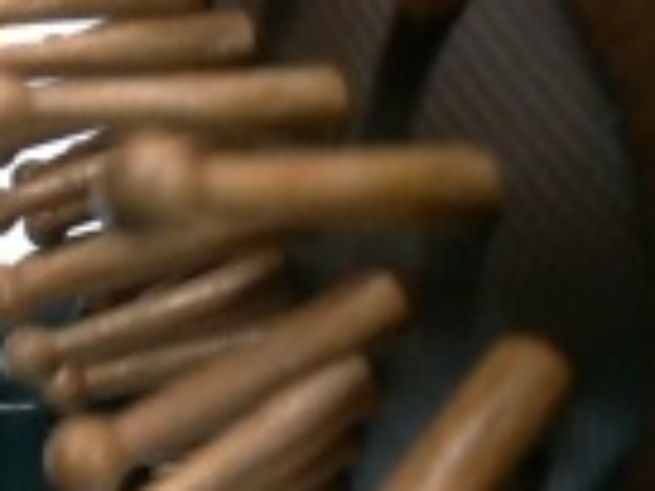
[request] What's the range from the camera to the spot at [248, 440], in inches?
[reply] 2.9
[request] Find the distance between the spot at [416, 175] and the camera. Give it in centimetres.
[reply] 6.2
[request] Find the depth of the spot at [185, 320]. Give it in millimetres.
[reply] 81
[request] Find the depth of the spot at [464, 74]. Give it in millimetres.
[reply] 63
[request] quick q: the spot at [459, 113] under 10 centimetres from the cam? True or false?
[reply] True.
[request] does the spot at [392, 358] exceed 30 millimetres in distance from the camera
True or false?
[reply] True.
